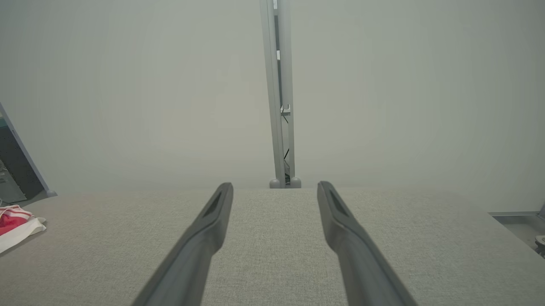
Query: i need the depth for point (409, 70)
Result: 58.0 cm.
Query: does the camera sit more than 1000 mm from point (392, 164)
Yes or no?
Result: No.
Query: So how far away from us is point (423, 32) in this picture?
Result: 54.1 cm.
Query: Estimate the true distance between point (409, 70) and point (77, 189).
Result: 124.3 cm.
